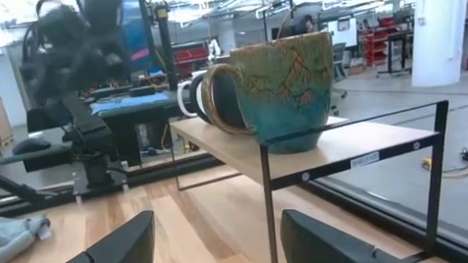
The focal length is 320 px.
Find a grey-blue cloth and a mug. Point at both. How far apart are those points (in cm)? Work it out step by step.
Grey-blue cloth: pixel (2, 236), depth ≈ 52.3 cm
Mug: pixel (279, 70), depth ≈ 29.4 cm
Difference across the image ≈ 44.2 cm
Depth difference = 52.3 - 29.4 = 22.9 cm
Straight-line distance = sqrt(difference across the image^2 + depth difference^2) = sqrt(44.2^2 + 22.9^2) = 49.8 cm
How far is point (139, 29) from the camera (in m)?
0.97
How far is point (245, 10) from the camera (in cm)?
431.5
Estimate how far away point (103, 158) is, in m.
0.73
